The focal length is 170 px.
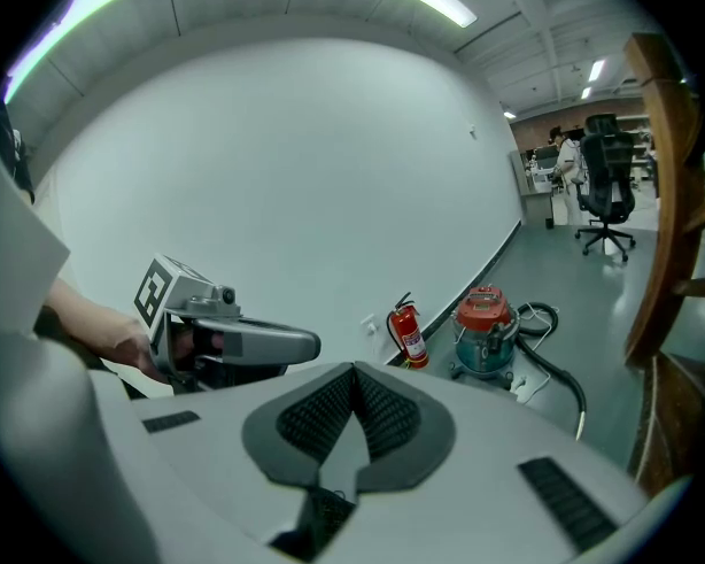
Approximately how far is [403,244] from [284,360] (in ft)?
3.061

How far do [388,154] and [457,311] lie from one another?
2.976ft

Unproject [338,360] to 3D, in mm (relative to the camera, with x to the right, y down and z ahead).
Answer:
(-77, 421, 882)

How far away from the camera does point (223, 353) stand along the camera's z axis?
0.105m

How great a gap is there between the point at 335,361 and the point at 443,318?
836 millimetres

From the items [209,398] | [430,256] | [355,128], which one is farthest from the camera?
[430,256]

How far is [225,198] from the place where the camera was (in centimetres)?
57.0

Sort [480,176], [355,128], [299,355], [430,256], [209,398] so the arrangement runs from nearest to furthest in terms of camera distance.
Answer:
1. [209,398]
2. [299,355]
3. [355,128]
4. [430,256]
5. [480,176]

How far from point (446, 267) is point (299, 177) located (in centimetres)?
106.2

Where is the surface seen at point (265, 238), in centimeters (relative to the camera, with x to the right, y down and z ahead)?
(-36.3, -18.2, 66.4)

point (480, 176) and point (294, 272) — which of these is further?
point (480, 176)

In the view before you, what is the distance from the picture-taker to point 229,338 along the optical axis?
0.351ft

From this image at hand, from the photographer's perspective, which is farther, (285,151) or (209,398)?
(285,151)

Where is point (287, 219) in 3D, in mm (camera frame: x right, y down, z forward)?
(-278, -265, 688)

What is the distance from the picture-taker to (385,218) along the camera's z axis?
0.873m

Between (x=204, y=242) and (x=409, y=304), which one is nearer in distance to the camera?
(x=204, y=242)

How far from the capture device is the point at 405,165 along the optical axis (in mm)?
882

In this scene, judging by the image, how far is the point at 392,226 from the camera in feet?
2.940

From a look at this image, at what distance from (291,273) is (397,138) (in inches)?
39.13

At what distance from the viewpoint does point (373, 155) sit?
0.794 meters

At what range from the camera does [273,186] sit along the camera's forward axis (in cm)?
64.1

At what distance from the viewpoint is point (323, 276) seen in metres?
0.787

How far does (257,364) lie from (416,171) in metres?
1.187
